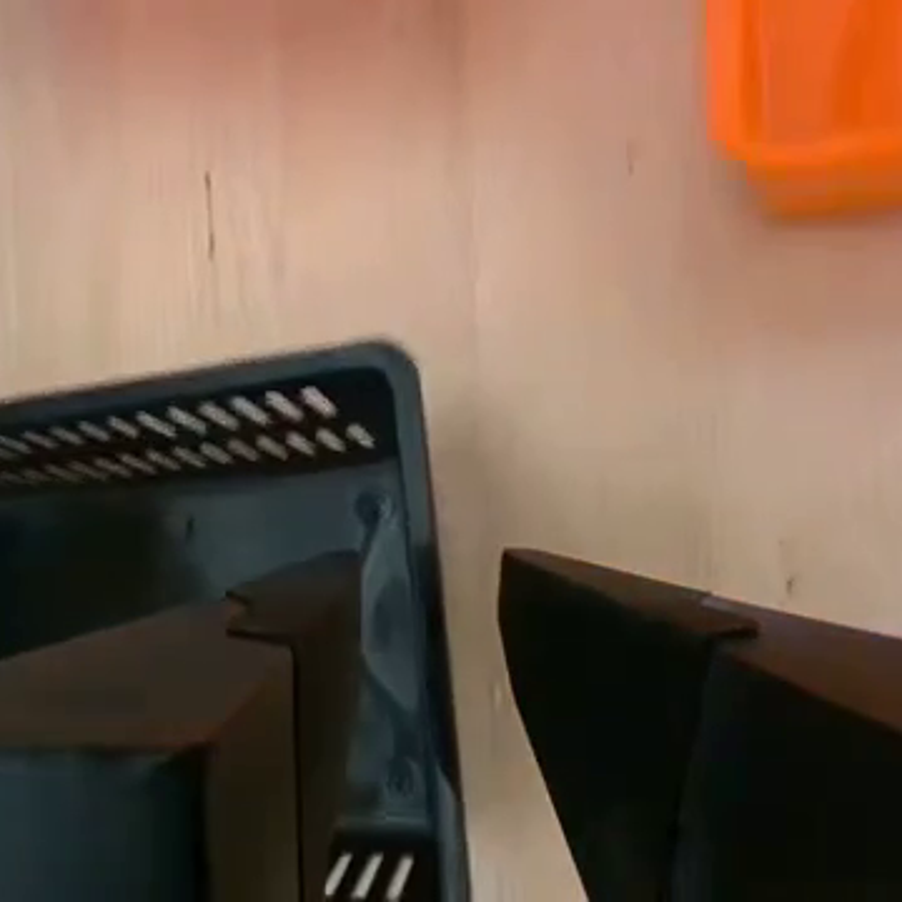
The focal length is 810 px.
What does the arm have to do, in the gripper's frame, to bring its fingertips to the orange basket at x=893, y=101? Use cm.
Roughly 9.9 centimetres to the right, 6.8 centimetres up and 8.2 centimetres forward.
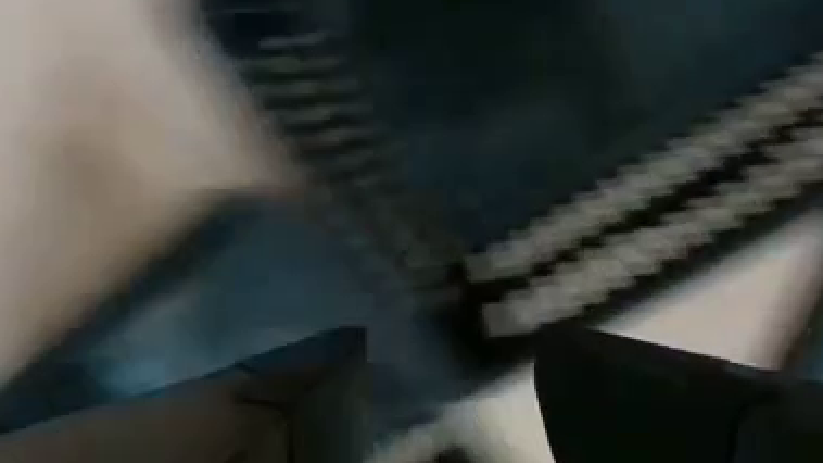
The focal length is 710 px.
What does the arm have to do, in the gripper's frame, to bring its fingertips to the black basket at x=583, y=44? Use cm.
Roughly 4.6 centimetres to the right, 4.0 centimetres up and 10.7 centimetres forward.
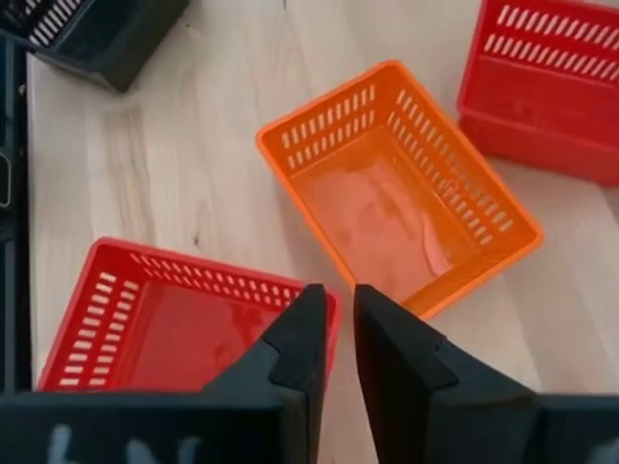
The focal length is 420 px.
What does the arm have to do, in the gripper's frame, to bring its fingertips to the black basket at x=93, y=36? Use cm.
Roughly 19.8 centimetres to the left, 8.8 centimetres up and 30.8 centimetres forward.
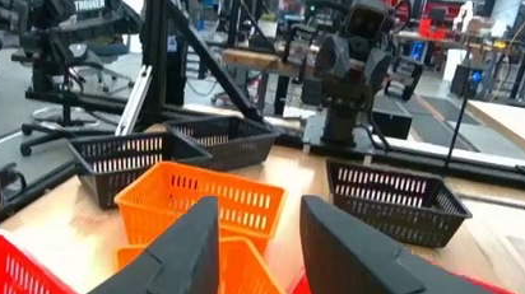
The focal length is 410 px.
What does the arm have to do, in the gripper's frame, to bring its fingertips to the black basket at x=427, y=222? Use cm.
Roughly 21.6 centimetres to the right, 18.7 centimetres down and 30.7 centimetres forward.
